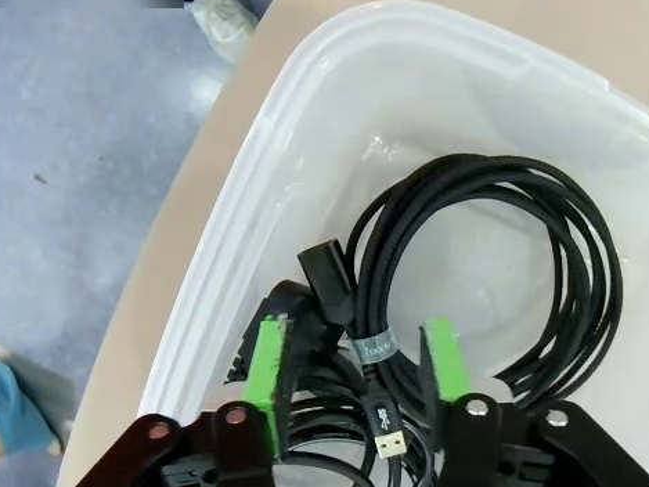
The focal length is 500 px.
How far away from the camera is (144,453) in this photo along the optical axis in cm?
9.3

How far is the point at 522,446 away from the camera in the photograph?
0.096m

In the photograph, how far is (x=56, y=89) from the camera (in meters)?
1.153

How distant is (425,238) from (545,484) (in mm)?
159

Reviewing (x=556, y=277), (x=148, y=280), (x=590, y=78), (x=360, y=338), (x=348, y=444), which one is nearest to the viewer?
(x=590, y=78)

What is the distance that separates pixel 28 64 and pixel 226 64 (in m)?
0.598

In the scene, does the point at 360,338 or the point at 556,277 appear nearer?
the point at 360,338

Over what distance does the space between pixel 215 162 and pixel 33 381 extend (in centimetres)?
141.4

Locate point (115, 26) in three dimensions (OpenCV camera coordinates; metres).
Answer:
(-0.535, -0.537, 1.111)

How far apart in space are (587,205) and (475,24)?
112 mm

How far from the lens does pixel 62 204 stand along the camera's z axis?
119.8 centimetres

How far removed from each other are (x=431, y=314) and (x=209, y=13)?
0.964 meters

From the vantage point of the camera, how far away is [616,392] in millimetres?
255

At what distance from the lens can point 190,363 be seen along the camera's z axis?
0.158 meters

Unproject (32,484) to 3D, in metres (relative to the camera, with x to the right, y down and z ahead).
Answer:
(-1.016, 0.837, 1.388)

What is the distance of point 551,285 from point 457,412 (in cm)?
16.7

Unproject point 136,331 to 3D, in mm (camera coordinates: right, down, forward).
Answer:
(-110, 51, 276)

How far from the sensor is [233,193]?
13.9 cm

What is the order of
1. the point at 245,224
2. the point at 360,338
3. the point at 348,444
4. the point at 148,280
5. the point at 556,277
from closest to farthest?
the point at 245,224, the point at 360,338, the point at 556,277, the point at 348,444, the point at 148,280

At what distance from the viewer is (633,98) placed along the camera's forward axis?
23.0 centimetres

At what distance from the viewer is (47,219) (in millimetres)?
1210

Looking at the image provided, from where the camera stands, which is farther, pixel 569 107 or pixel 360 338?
pixel 360 338

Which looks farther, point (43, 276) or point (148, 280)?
point (43, 276)
